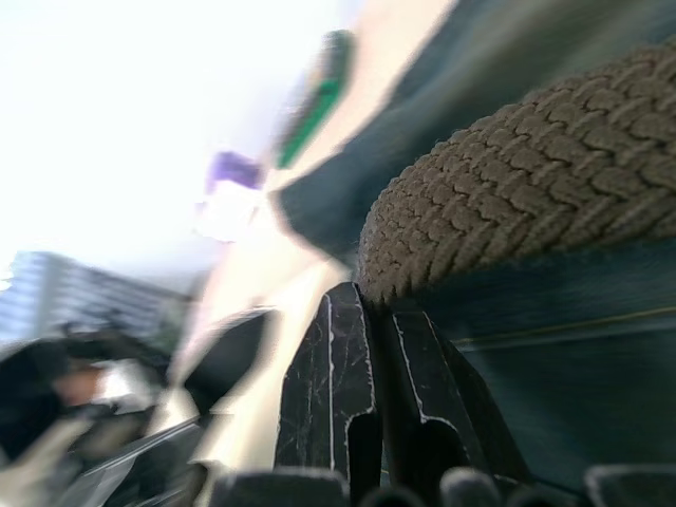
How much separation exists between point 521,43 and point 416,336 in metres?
0.143

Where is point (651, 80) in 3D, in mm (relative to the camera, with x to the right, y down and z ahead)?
(45, -25, 59)

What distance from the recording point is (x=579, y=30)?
0.144 m

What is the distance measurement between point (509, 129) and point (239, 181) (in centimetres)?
59.1

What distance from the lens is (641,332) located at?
0.100 m

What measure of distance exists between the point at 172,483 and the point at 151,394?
4.5cm

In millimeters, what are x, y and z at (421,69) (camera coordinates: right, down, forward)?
(53, -119, 266)

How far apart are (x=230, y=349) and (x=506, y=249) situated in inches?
6.22

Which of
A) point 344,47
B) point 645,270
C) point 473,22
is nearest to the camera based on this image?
point 645,270

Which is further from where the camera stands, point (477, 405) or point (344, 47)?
point (344, 47)

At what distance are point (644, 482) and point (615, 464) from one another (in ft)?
0.196

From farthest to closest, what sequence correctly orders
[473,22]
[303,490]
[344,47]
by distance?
[344,47] → [473,22] → [303,490]

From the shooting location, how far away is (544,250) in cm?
6.1

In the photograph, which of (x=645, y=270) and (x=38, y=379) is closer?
(x=645, y=270)

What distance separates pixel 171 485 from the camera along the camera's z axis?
15.9 cm

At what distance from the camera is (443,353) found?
0.068m

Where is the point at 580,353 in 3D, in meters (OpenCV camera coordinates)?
(0.063, 0.026, 0.108)

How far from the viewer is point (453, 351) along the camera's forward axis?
6.9 centimetres

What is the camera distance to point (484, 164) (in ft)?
0.221

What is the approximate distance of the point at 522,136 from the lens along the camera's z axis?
0.213 feet

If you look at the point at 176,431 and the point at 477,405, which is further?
the point at 176,431

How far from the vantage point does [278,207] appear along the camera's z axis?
222 millimetres

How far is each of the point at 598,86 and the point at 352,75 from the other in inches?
16.53
